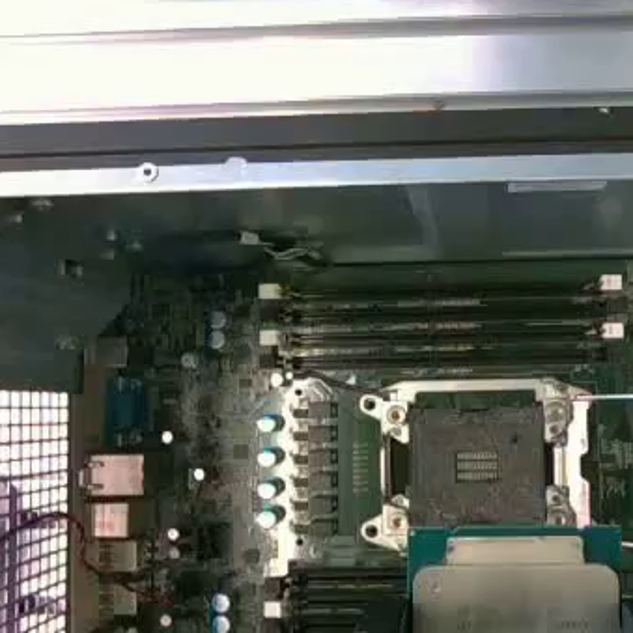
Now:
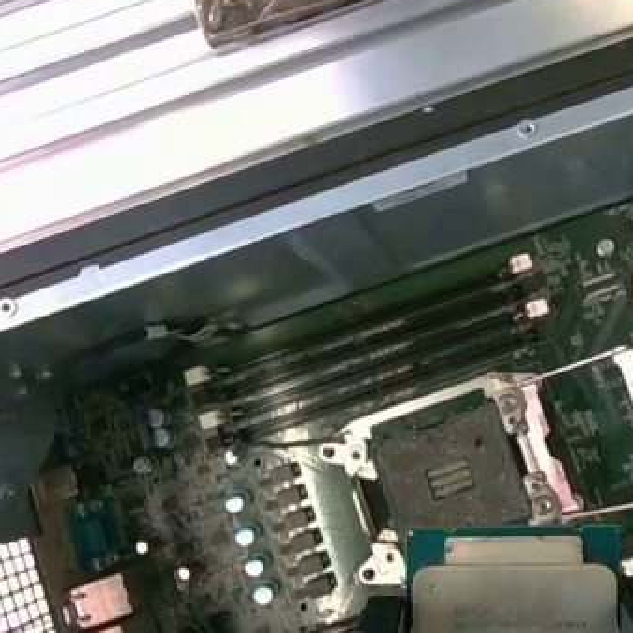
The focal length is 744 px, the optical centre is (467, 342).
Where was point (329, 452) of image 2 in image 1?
[370, 404]
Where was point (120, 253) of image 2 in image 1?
[270, 154]
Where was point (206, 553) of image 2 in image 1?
[224, 462]
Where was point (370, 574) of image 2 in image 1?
[373, 531]
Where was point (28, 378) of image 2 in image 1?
[120, 244]
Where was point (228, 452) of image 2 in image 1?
[276, 374]
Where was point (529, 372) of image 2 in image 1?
[584, 389]
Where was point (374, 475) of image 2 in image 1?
[406, 439]
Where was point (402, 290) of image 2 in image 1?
[487, 272]
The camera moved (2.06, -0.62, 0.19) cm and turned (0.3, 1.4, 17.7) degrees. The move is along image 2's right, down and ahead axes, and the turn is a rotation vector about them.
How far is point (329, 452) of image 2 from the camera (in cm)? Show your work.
Match in image 1: (370, 404)
Lens distortion: small
With the camera's turn undone = (370, 404) rotated by (-0.3, -1.4, -17.7) degrees = (376, 438)
Shift in x = 376 - 329 = 47 px
Pixels from centre = 376 - 467 = -91 px
Depth = (focal length · move right - pixels from centre · move ahead) / shift = (744 · 2.06 - (-91) · 0.19) / 47 = (1532.64 - (-17.29)) / 47 = 1549.93 / 47 = 33.0 cm
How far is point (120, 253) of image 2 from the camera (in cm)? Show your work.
Match in image 1: (270, 154)
Lens distortion: small
With the camera's turn undone = (270, 154) rotated by (-0.3, -1.4, -17.7) degrees = (203, 229)
Shift in x = 203 - 120 = 83 px
Pixels from centre = 203 - 467 = -264 px
Depth = (focal length · move right - pixels from centre · move ahead) / shift = (744 · 2.06 - (-264) · 0.19) / 83 = (1532.64 - (-50.16)) / 83 = 1582.8 / 83 = 19.1 cm
